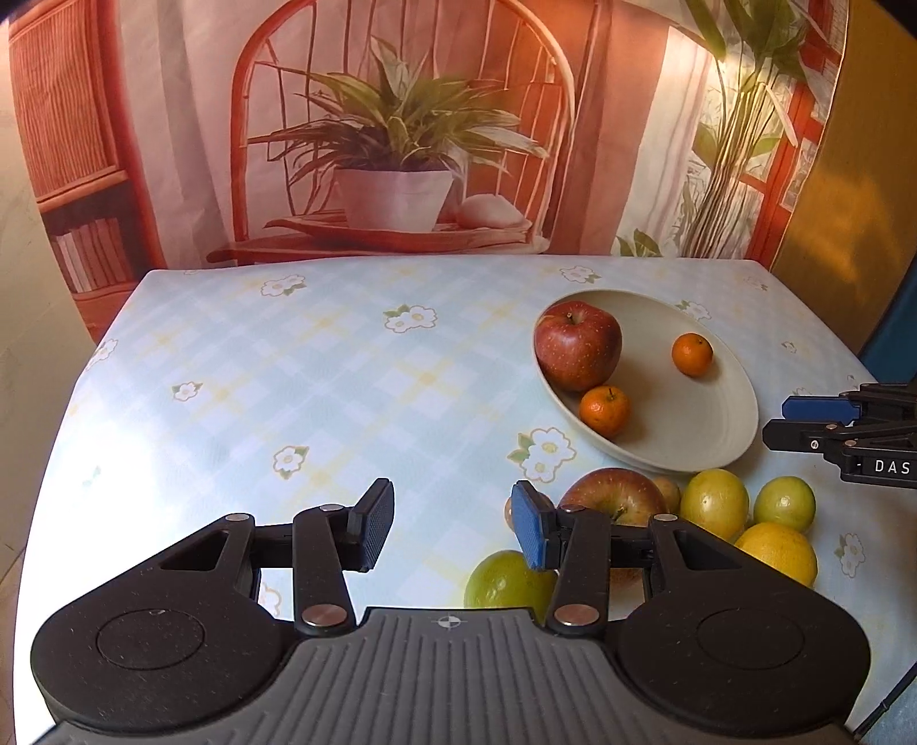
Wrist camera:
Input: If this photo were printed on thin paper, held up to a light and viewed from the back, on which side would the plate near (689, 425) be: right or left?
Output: left
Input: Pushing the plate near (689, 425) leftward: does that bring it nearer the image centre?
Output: yes
